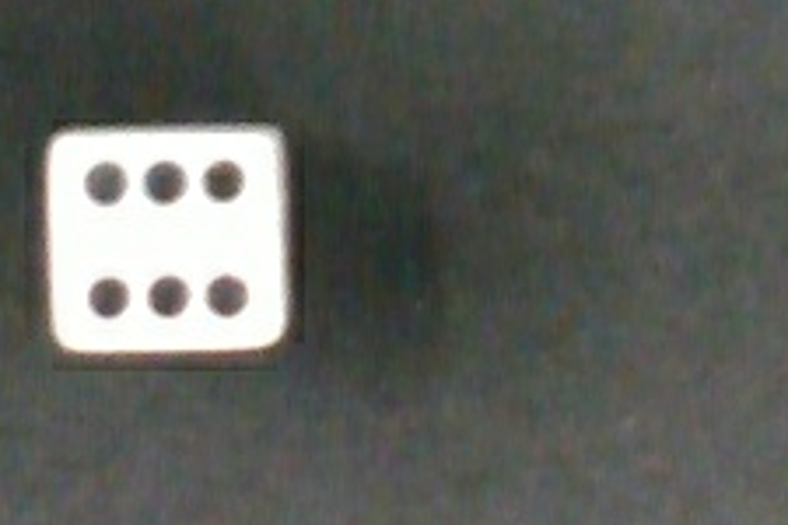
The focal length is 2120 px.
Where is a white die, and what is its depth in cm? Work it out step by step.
Position in the image: (162, 218)
Edge pixels: (47, 241), (288, 241)
Size in pixels = 288 - 47 = 241 px
Physical size ≈ 1.7 cm
Distance from the camera = focal length * physical size / size in pixels = 2120 * 1.7 / 241 = 15.0 cm
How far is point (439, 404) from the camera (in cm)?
16.8
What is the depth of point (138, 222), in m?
0.152
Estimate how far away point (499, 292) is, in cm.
16.8
